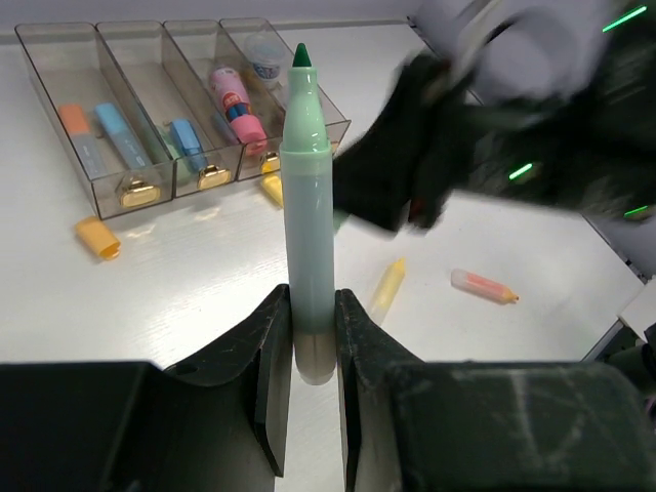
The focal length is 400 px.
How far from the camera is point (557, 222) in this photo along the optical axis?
677 millimetres

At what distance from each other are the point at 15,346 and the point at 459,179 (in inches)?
14.37

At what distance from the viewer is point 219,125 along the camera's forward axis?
0.504m

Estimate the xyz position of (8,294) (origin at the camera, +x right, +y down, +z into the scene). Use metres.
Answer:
(-0.278, 0.037, 0.342)

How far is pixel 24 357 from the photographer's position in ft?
1.062

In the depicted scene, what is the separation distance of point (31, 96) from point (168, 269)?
0.263 m

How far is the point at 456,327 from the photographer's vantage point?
0.492 m

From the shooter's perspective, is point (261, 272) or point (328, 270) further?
point (261, 272)

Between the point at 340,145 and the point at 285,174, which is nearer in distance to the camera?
the point at 285,174

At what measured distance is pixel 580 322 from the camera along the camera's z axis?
576 mm

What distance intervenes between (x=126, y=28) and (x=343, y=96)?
0.316m

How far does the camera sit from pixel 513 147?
20.2cm

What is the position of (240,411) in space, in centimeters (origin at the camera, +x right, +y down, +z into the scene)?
(-1.1, 1.9, 4.7)

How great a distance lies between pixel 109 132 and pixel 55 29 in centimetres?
13.9

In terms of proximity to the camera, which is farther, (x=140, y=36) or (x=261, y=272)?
(x=140, y=36)

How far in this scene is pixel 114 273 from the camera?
382 mm

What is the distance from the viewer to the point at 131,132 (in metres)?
0.443

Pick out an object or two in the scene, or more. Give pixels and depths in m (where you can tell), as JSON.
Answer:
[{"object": "yellow cap", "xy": [272, 190], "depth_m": 0.487}, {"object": "uncapped green marker", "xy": [308, 174], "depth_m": 0.102}, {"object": "containers", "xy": [46, 78]}]
